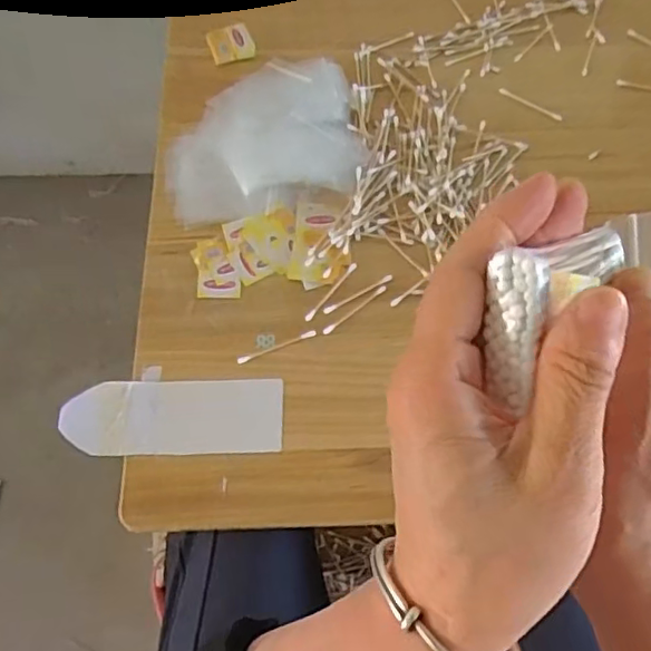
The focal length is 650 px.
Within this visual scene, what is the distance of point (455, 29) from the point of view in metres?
0.73

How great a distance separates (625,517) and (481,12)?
0.67 m

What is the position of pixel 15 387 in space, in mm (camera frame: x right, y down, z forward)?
(-534, 107, 1119)

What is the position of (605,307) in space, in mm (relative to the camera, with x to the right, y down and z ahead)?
(83, -5, 192)

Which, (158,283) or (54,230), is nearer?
(158,283)

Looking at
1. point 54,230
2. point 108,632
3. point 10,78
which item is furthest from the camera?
point 54,230

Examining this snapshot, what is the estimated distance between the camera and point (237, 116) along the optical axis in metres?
0.67

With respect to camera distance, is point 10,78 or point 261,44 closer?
point 261,44

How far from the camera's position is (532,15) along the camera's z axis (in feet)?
2.40

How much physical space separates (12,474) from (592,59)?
100.2cm

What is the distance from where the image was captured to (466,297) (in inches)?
7.92

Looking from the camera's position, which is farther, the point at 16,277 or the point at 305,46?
the point at 16,277

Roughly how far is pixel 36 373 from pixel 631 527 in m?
1.09

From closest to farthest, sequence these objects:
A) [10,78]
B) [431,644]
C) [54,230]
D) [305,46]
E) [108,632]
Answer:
[431,644]
[305,46]
[108,632]
[10,78]
[54,230]

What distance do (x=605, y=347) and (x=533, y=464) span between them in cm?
4.2

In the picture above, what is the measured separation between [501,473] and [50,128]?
121.2 centimetres

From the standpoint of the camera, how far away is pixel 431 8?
745 mm

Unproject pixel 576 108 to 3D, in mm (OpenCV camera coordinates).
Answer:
(265, -229, 685)

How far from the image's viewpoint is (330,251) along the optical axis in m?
0.61

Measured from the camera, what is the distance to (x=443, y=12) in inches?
29.08

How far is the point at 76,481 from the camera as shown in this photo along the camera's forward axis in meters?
1.03

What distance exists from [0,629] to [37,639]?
56 millimetres

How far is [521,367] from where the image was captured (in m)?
0.20
